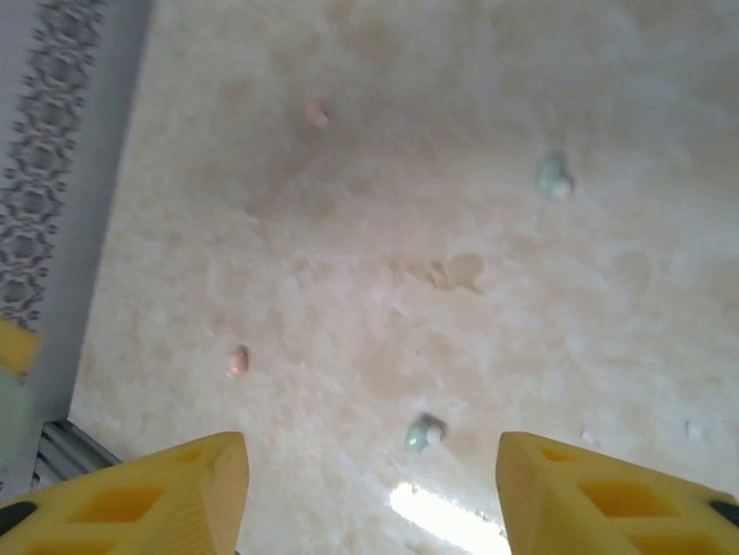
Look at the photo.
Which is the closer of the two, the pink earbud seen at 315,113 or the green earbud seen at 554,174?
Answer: the green earbud
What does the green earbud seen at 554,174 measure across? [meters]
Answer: 0.020m
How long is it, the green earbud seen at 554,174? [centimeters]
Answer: 2.9cm
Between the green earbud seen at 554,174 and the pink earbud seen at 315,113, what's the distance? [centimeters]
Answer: 21.4cm
